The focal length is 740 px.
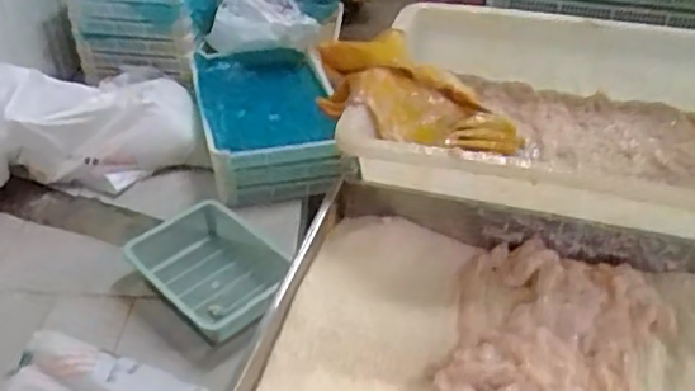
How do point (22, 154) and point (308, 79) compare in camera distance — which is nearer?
point (22, 154)

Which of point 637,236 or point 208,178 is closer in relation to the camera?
point 637,236

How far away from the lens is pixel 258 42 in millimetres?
2420

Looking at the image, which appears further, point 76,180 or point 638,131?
point 76,180

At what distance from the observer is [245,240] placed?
182.8cm

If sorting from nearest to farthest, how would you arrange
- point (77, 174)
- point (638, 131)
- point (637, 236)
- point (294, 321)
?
point (294, 321) < point (637, 236) < point (638, 131) < point (77, 174)

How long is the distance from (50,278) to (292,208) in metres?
0.622

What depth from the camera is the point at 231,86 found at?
2.403m

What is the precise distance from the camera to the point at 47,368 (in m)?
1.214

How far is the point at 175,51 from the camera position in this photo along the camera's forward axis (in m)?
2.348

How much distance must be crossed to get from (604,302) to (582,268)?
0.064m

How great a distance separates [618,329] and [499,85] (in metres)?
0.423

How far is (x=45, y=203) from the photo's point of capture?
6.627 ft

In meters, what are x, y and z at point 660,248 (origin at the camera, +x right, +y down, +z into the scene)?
(0.304, 0.051, 0.720)

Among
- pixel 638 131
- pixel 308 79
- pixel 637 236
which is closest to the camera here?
pixel 637 236

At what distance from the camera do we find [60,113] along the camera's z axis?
80.85 inches

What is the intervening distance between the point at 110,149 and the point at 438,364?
1610 millimetres

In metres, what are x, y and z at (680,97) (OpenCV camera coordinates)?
(0.467, -0.138, 1.040)

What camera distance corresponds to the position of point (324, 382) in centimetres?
63.4

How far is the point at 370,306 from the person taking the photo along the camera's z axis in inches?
26.79

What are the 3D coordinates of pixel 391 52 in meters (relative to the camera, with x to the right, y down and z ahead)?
(0.052, -0.169, 0.877)

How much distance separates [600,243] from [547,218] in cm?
5.7

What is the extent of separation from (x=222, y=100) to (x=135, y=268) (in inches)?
27.14
